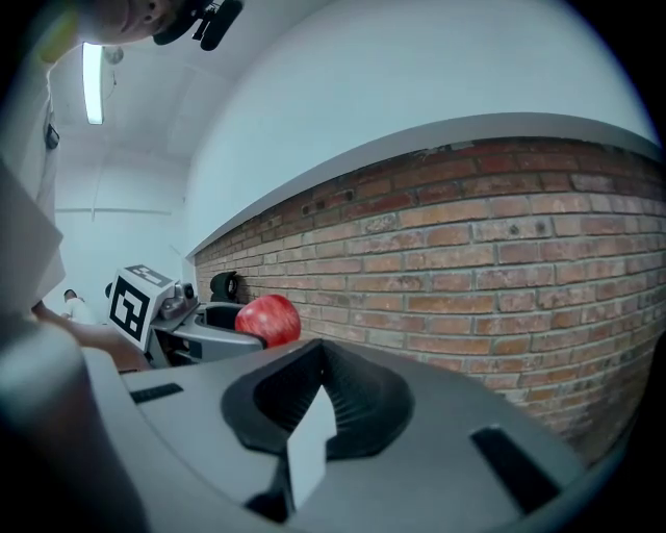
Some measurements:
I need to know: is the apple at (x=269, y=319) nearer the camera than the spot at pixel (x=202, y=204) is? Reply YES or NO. YES
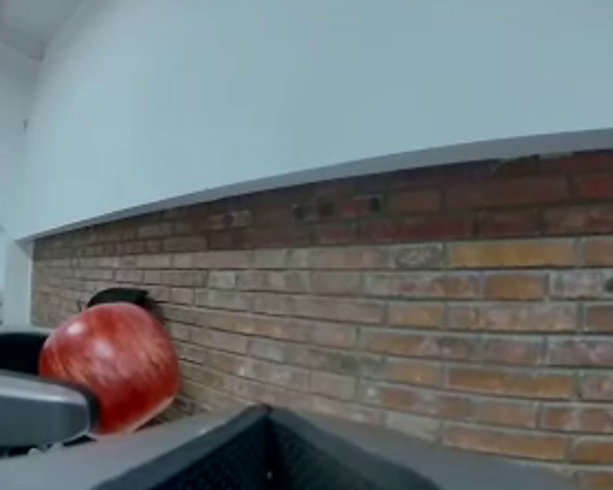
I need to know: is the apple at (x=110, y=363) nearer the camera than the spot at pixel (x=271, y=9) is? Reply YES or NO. YES
